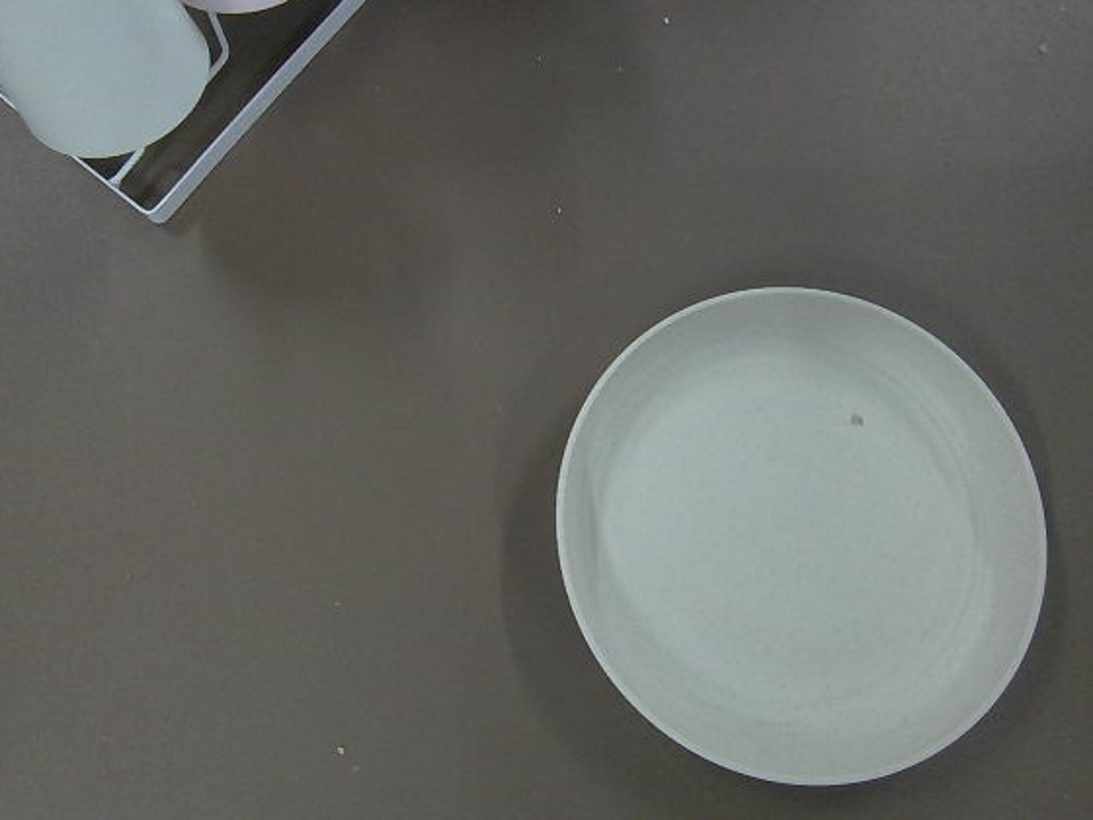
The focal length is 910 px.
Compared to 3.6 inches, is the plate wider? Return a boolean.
True

